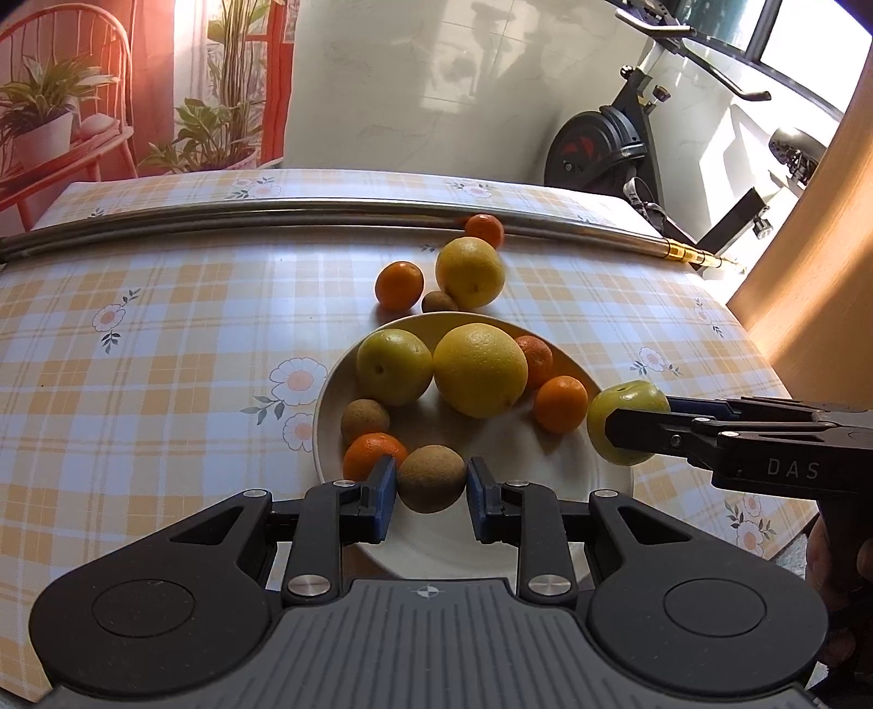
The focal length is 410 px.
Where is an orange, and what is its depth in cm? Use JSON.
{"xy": [562, 400], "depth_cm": 25.1}
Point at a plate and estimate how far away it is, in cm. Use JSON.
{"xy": [437, 545], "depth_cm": 20.5}
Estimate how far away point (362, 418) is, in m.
0.221
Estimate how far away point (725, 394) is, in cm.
34.8
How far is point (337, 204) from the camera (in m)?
0.362
